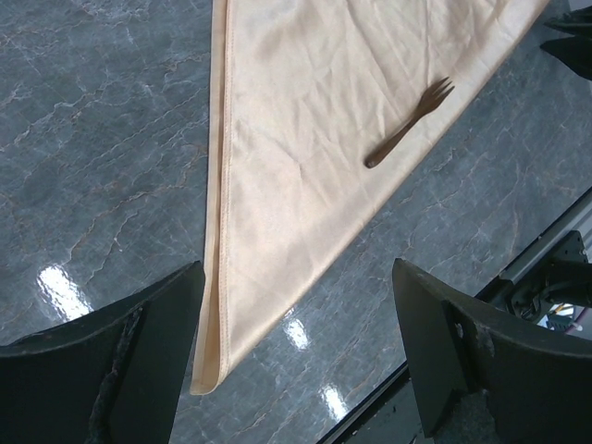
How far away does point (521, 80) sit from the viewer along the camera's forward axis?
51.6 centimetres

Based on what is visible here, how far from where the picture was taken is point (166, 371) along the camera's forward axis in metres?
0.107

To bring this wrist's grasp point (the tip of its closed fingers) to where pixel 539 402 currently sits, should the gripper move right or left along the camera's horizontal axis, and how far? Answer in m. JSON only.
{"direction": "right", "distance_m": 0.040}

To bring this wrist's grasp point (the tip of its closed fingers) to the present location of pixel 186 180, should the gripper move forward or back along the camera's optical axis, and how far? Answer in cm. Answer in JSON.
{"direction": "forward", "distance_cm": 15.8}

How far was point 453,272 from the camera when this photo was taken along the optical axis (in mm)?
457

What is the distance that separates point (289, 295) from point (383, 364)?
0.485ft

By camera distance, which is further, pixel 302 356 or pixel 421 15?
pixel 421 15

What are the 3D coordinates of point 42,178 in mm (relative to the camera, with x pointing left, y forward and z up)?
(188, 260, 33)

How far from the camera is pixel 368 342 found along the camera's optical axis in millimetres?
397

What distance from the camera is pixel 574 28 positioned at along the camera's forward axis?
469 millimetres

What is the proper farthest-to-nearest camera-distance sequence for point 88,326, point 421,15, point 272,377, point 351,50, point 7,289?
1. point 421,15
2. point 351,50
3. point 272,377
4. point 7,289
5. point 88,326

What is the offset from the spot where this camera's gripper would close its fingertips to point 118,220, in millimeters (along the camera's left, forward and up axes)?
(142, 135, 21)

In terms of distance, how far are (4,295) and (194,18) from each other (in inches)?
10.27

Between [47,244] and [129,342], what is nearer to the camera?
[129,342]

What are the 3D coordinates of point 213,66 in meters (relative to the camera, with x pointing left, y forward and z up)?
(0.077, 0.314, 0.137)

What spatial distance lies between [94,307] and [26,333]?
45mm

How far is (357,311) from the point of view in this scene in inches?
15.34

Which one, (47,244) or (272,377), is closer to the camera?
(47,244)

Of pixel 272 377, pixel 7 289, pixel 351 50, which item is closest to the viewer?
pixel 7 289

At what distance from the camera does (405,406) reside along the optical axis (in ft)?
1.381

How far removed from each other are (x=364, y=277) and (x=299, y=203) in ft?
0.369

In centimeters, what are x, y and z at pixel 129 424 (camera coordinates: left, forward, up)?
(4.1, 8.5, -4.7)

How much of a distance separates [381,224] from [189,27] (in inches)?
10.54

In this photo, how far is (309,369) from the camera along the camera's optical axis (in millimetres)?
364

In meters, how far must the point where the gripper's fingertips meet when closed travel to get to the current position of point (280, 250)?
0.198

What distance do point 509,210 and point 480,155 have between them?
9.4 cm

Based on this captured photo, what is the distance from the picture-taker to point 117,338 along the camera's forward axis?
0.263 ft
